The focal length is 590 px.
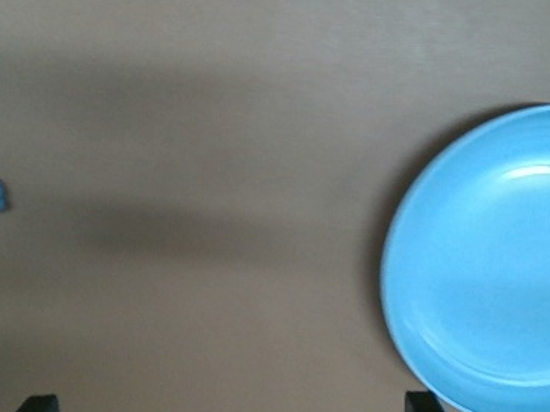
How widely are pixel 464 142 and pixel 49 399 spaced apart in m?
0.25

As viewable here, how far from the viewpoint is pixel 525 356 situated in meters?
0.37

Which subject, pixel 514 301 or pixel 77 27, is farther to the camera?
pixel 514 301

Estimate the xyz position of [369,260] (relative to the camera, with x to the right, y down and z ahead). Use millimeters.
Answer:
(58, 33, 362)

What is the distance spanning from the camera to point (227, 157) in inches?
13.64

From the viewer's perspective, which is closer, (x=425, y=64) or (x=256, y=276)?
(x=425, y=64)

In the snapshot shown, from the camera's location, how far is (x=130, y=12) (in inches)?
12.85

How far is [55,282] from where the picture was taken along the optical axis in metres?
0.36

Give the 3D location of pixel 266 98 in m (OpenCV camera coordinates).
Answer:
(-0.005, -0.063, 0.339)

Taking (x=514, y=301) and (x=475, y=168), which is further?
(x=514, y=301)

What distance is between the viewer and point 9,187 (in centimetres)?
35.0

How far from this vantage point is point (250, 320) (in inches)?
14.60

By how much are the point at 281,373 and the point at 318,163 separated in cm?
13.8

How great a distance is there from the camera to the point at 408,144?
345 millimetres

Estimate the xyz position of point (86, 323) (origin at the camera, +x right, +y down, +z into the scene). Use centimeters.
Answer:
(-11.9, 7.4, 37.1)

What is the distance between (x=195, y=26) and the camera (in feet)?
1.08

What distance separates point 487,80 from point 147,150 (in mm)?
203

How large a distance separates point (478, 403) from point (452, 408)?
0.089 ft

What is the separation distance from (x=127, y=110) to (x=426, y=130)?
0.18 meters

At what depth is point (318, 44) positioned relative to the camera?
0.33 m

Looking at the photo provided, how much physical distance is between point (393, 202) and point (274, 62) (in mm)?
110
